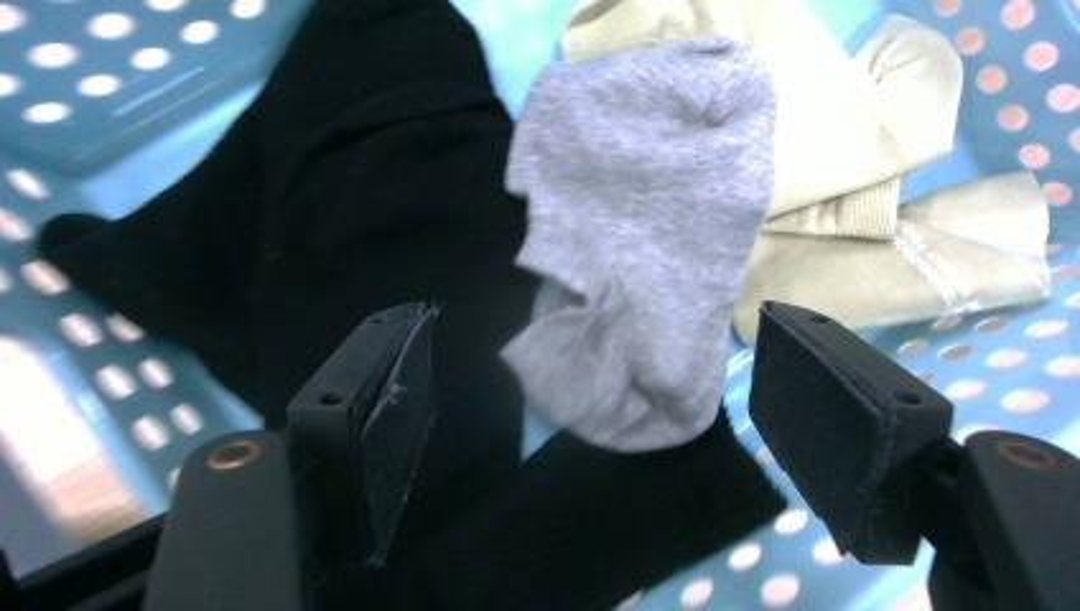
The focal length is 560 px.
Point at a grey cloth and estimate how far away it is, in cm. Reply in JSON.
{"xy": [640, 171], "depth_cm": 16.3}
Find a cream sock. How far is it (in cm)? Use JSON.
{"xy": [961, 260], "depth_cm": 16.5}
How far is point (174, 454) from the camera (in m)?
0.136
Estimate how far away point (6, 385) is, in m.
0.108
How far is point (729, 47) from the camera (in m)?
0.171
